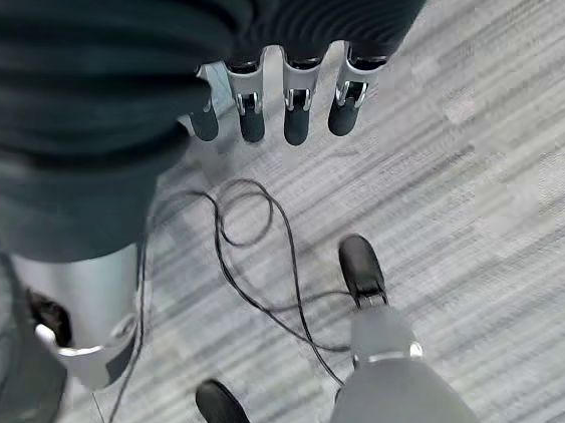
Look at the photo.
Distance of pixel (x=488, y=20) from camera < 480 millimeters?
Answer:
No.
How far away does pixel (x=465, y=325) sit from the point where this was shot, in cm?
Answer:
57.5
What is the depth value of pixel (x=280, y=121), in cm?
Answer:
66.2
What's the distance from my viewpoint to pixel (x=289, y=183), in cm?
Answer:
64.5
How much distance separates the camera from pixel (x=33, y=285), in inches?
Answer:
2.7
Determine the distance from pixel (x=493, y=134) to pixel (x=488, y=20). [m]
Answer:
0.215
